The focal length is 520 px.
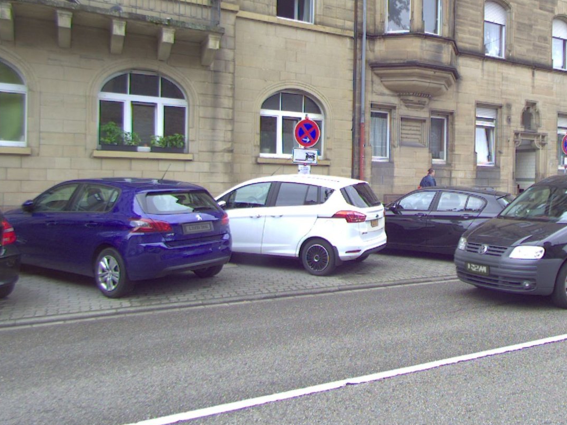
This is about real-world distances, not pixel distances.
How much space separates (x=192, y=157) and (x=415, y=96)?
7.15 metres

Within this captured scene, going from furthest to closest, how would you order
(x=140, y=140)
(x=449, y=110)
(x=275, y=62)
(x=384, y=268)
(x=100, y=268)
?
1. (x=449, y=110)
2. (x=275, y=62)
3. (x=140, y=140)
4. (x=384, y=268)
5. (x=100, y=268)

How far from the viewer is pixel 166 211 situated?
7.23 metres

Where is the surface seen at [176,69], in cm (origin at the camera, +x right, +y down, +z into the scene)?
(-253, -333, 1299)

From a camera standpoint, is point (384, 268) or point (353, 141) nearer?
point (384, 268)

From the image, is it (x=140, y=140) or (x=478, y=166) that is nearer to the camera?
(x=140, y=140)

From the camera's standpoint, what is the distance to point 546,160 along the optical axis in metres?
18.4

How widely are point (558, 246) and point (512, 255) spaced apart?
25.6 inches

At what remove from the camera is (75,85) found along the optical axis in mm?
12311

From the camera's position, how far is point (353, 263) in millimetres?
9034

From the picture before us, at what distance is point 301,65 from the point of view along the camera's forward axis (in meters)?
14.6

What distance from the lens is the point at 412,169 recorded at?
16162mm

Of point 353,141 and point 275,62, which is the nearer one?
point 275,62

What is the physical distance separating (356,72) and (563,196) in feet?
27.3

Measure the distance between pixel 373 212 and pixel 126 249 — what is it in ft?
13.2

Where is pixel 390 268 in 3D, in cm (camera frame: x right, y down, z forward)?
(188, 95, 896)

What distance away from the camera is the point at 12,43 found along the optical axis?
1182 centimetres

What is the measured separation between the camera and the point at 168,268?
284 inches

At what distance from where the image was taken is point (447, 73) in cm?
1539

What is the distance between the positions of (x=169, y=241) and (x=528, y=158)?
16.2 metres

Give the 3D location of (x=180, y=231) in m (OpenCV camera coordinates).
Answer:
(-1.33, 0.23, 7.27)

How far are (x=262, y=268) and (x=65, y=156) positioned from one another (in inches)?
235

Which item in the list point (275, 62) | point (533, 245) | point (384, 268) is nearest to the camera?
point (533, 245)
